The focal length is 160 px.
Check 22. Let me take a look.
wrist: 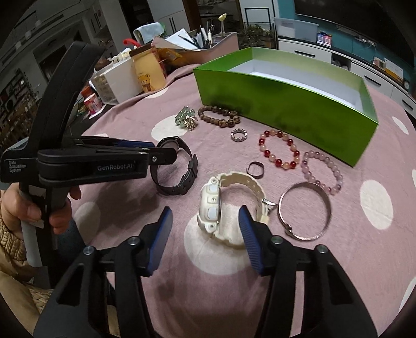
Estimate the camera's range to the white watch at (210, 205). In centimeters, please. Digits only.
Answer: 11.6
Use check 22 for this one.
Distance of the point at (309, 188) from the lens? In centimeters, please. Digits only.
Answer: 14.4
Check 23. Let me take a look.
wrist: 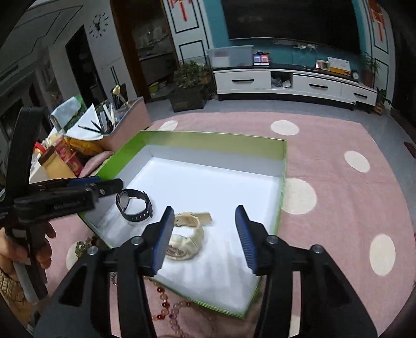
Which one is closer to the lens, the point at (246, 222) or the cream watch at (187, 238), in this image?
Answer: point at (246, 222)
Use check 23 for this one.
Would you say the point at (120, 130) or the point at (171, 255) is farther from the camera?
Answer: point at (120, 130)
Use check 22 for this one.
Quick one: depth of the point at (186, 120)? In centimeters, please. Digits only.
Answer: 24.2
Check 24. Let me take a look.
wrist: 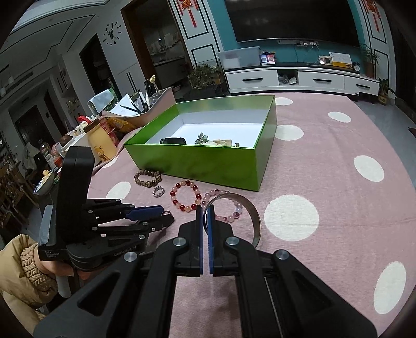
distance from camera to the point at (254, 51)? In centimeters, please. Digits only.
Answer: 132.1
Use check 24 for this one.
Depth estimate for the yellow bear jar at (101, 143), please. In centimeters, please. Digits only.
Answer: 42.2
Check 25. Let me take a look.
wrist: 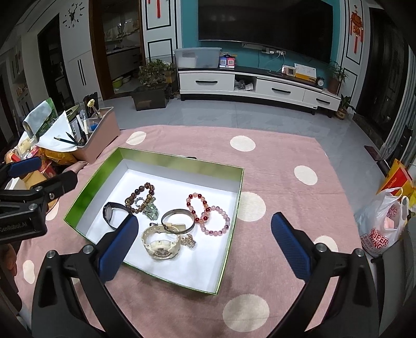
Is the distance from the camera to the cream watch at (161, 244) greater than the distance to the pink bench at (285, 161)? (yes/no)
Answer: No.
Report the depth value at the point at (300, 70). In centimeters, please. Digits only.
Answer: 146.0
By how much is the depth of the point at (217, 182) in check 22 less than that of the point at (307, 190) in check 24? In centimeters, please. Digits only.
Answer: 5.6
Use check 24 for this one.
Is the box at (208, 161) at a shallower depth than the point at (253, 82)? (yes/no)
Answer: Yes.
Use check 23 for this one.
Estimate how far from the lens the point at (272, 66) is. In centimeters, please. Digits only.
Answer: 129.7
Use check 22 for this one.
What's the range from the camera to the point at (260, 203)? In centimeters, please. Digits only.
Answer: 13.0
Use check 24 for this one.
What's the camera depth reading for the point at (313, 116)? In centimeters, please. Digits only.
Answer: 32.4
